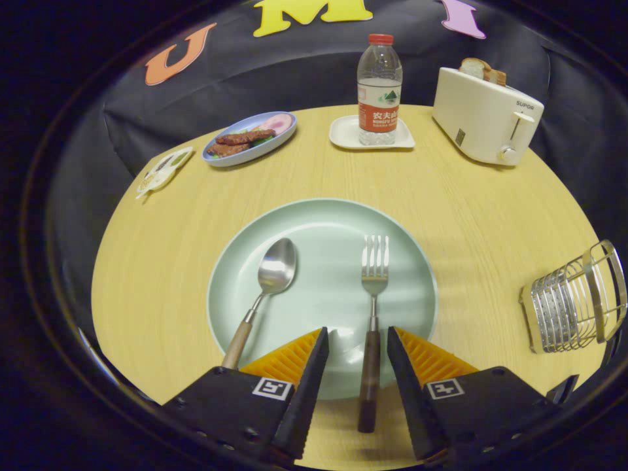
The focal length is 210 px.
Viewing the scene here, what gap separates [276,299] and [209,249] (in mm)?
129

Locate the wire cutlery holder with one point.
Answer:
(577, 301)

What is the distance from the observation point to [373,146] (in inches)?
11.83

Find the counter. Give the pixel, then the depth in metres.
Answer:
(196,215), 0.304 metres

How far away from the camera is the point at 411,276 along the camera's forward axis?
0.17m

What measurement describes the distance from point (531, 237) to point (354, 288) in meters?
0.25

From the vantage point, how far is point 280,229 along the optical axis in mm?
233

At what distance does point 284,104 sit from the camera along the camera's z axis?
52.8 cm

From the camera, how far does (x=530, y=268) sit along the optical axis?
0.14 m

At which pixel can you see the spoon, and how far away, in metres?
(265, 287), 0.198 metres

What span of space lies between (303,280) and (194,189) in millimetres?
309

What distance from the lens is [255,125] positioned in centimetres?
42.9

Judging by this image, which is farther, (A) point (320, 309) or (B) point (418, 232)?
(B) point (418, 232)

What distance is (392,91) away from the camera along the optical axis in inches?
8.09

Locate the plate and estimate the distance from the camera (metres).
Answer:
(328,215), 0.228 metres

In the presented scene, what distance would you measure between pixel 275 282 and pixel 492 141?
363 millimetres

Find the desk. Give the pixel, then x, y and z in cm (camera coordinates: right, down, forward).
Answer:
[472,215], at (19.2, -3.0, 20.4)

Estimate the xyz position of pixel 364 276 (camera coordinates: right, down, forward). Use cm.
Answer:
(4.6, 4.4, 18.9)

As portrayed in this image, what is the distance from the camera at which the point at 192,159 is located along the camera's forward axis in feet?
1.44

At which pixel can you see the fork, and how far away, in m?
[373, 307], 0.167 m

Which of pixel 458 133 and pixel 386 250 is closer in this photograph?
pixel 386 250

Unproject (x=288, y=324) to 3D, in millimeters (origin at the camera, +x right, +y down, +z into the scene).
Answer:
(-27, 93, 180)
